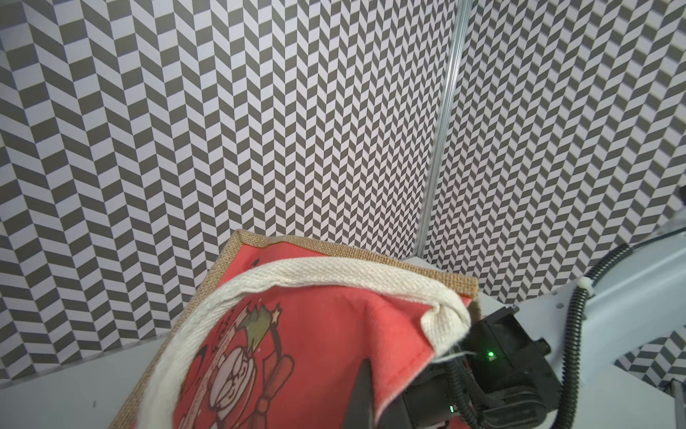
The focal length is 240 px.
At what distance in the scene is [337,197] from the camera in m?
0.671

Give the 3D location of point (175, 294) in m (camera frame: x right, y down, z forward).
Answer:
(-0.379, 0.123, 0.484)

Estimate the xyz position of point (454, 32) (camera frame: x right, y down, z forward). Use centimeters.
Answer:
(29.3, -59.0, 76.2)

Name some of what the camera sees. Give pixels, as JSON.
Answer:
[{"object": "white handle", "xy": [334, 275]}]

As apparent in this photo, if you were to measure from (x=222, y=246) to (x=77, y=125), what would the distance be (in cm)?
26.8

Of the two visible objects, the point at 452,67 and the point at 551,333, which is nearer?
the point at 551,333

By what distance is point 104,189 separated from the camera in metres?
0.378

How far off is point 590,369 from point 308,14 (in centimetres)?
66.1

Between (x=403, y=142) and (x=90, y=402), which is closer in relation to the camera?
(x=90, y=402)

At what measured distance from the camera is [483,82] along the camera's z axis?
0.723 m

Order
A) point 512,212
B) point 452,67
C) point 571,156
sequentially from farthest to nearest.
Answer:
point 452,67, point 512,212, point 571,156

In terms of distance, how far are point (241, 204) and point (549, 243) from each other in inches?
31.38

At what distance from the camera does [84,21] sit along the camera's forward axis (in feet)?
1.049

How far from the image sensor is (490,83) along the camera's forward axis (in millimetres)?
709

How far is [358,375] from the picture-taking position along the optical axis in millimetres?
71

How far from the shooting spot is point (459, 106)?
791 mm

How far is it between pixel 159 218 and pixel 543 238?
2.986 feet

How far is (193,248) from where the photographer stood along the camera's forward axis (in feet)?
1.579
